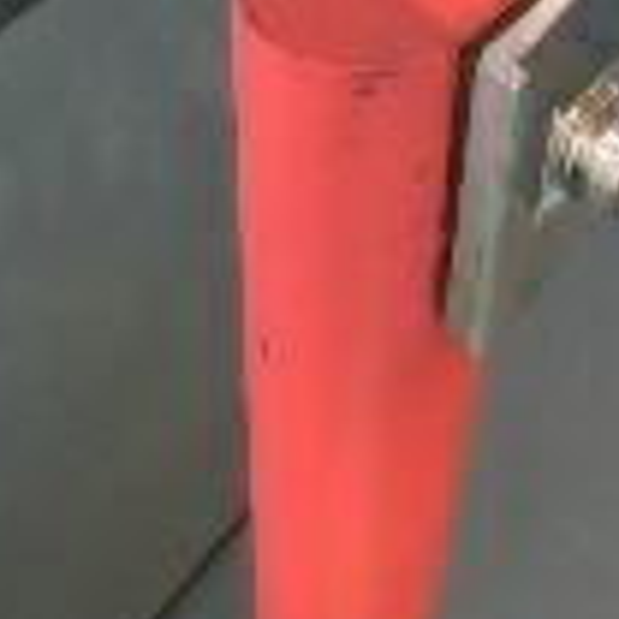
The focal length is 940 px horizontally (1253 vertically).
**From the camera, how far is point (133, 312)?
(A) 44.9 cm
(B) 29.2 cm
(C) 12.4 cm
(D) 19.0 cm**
A

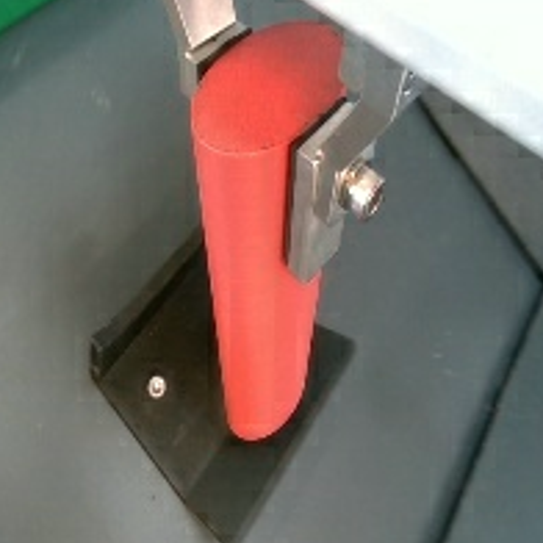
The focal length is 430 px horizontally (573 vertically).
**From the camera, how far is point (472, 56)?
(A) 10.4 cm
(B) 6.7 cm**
B

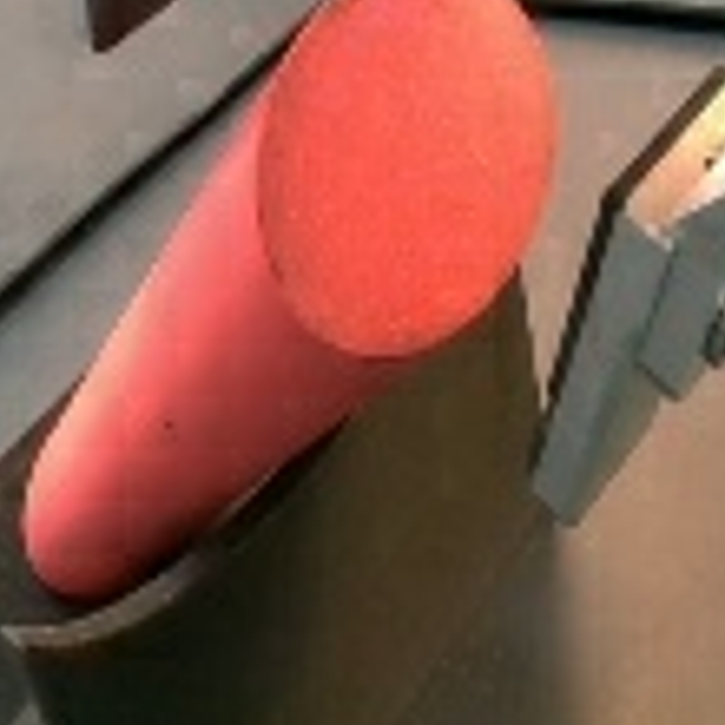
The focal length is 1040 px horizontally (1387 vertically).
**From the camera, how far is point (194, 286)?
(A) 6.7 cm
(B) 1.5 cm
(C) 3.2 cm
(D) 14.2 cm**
D

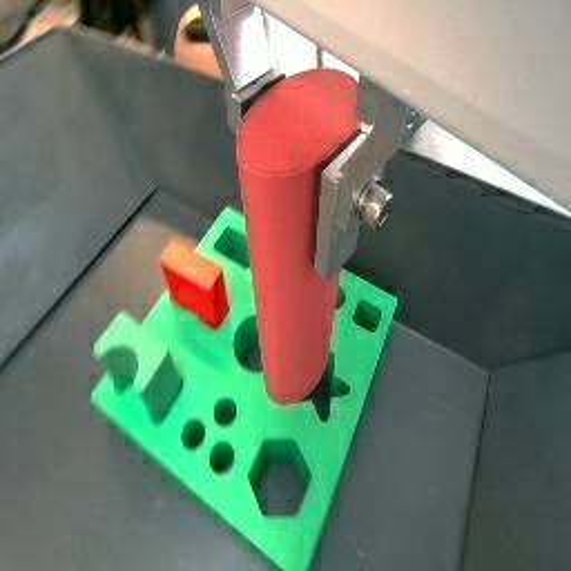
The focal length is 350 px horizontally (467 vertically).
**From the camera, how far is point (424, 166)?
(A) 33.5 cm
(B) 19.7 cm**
A

